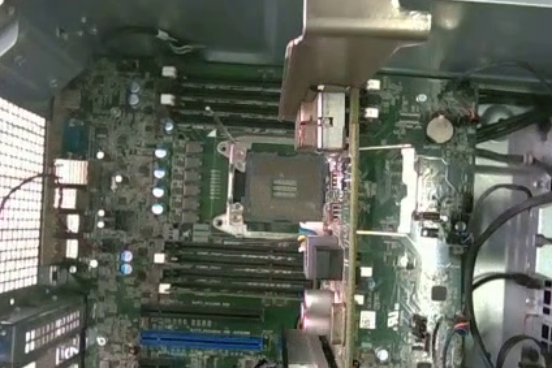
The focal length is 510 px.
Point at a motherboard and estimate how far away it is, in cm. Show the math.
Position in the image: (198, 206)
Edges: (65, 254), (462, 246)
Size in pixels = √((462 − 65)² + (254 − 246)²) = 397 px
Actual size ≈ 29.2 cm
Depth = focal length × actual size / size in pixels = 510 × 29.2 / 397 = 37.5 cm
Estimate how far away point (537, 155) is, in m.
0.402
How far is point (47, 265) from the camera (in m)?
0.352
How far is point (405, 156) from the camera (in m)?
0.339
